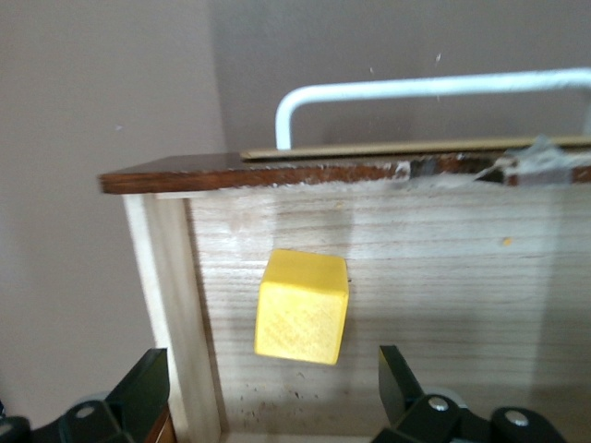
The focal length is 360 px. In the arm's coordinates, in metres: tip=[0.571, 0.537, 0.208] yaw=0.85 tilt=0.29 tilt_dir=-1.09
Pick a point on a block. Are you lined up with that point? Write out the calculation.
Block: at (301, 307)
Where the gripper would land: (286, 296)
Gap right in the image ≈ 0.008 m
Gap up in the image ≈ -0.008 m
Image right, in the arm's axes = (cos(yaw), sin(yaw)) = (cos(0.85), sin(0.85)) = (0.660, 0.751)
Image up, in the arm's axes = (-sin(yaw), cos(yaw)) = (-0.751, 0.660)
Move = gap right × image right + gap up × image up = 0.008 × (0.660, 0.751) + (-0.008) × (-0.751, 0.660) = (0.011, 0.001) m
New position = tip + move = (0.571, 0.537) + (0.011, 0.001) = (0.582, 0.538) m
Length of the move = √(0.011² + 0.001²) = 0.011 m
Lined up (within 0.02 m)? 0.011 < 0.02, so yes
